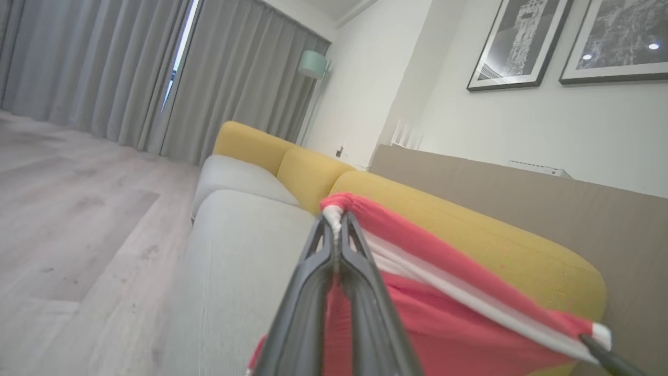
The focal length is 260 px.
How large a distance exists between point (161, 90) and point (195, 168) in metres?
0.89

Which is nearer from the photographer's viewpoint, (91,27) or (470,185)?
(470,185)

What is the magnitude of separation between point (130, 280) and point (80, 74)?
106.48 inches

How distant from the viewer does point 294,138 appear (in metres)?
3.39

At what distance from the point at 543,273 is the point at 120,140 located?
11.276 ft

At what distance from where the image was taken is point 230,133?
230.5 centimetres

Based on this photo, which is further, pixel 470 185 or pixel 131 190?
pixel 131 190

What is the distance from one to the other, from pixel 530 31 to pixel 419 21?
700 millimetres

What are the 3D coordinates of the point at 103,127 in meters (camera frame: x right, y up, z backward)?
(-2.375, 0.743, -2.529)

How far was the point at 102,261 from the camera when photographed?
923 millimetres

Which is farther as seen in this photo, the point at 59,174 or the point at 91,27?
the point at 91,27

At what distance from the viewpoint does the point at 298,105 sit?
3.31 meters

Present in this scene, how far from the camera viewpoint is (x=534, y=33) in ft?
4.05

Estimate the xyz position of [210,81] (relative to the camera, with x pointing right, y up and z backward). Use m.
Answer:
(-1.393, 1.325, -2.823)

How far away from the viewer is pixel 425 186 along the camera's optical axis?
4.238 feet

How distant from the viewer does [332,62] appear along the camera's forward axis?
2.96 m

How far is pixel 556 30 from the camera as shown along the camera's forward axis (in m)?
1.14

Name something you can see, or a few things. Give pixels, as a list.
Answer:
- garment [449, 339]
